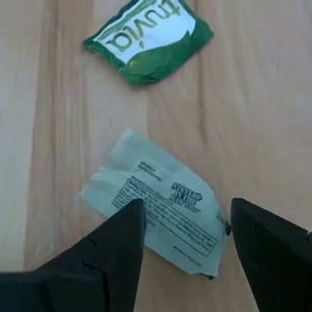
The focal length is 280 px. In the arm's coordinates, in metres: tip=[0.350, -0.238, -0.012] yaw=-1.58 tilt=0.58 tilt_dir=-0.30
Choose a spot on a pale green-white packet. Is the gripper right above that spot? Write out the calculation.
Pale green-white packet: pixel (155, 201)
Spot straight below the gripper: (184, 207)
Gap right in the picture ≈ -0.012 m
Gap up in the picture ≈ 0.002 m
Picture right, in the arm's axes = (cos(yaw), sin(yaw)) = (cos(-1.58), sin(-1.58)) = (-0.009, -1.000)
Picture up, in the arm's axes = (-sin(yaw), cos(yaw)) = (1.000, -0.009)
Move = gap right * picture right + gap up * picture up = -0.012 * (-0.009, -1.000) + 0.002 * (1.000, -0.009) = (0.002, 0.012) m
Target = tip + move = (0.350, -0.238) + (0.002, 0.012) = (0.352, -0.226) m
Length of the move = sqrt(0.002^2 + 0.012^2) = 0.012 m
Lined up (within 0.02 m)? 0.012 < 0.02, so yes
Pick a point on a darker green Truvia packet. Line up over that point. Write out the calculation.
Darker green Truvia packet: pixel (149, 37)
Spot straight below the gripper: (184, 207)
Gap right in the picture ≈ -0.014 m
Gap up in the picture ≈ 0.075 m
Picture right, in the arm's axes = (cos(yaw), sin(yaw)) = (cos(-1.58), sin(-1.58)) = (-0.009, -1.000)
Picture up, in the arm's axes = (-sin(yaw), cos(yaw)) = (1.000, -0.009)
Move = gap right * picture right + gap up * picture up = -0.014 * (-0.009, -1.000) + 0.075 * (1.000, -0.009) = (0.075, 0.013) m
Target = tip + move = (0.350, -0.238) + (0.075, 0.013) = (0.425, -0.225) m
Length of the move = sqrt(0.075^2 + 0.013^2) = 0.076 m
Already lined up (within 0.02 m)? 0.076 >= 0.02, so no
